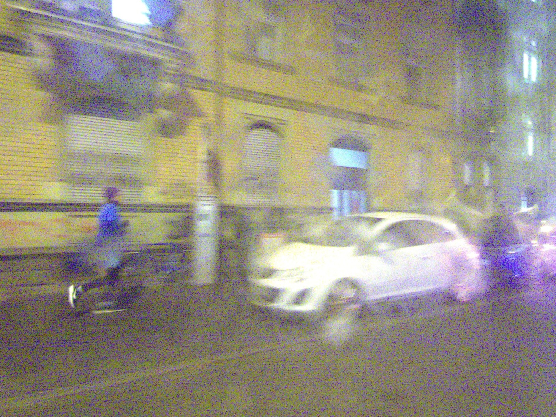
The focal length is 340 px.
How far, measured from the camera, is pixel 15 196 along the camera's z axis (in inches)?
236

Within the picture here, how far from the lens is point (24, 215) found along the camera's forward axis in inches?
239

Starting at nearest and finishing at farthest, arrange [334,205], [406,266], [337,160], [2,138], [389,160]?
[406,266]
[2,138]
[334,205]
[389,160]
[337,160]

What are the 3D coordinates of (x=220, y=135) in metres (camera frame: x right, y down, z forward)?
(-1.31, -1.59, 7.86)

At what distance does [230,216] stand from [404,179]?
6.00 meters

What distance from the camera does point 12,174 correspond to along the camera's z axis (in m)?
5.99

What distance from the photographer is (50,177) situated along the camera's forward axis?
621 centimetres

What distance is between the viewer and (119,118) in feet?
22.9

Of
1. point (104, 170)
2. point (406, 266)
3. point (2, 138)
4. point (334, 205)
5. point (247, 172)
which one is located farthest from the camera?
point (334, 205)

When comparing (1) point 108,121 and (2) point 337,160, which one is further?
(2) point 337,160

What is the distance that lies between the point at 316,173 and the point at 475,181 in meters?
7.49

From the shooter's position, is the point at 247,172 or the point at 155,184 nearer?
the point at 155,184

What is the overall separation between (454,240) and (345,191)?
4.56 meters

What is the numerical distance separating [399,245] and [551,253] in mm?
4949

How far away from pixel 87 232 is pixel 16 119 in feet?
9.32

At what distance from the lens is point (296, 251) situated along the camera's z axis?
476 cm

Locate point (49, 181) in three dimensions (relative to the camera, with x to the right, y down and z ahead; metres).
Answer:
(-4.03, -0.46, 6.22)

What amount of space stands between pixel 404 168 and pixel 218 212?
6390 millimetres

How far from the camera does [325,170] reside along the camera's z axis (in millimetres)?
9249

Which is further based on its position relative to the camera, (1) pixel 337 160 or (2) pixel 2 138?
(1) pixel 337 160

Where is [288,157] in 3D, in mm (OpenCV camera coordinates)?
(285, -1244, 8704)

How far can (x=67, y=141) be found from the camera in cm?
650

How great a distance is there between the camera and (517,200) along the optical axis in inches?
549
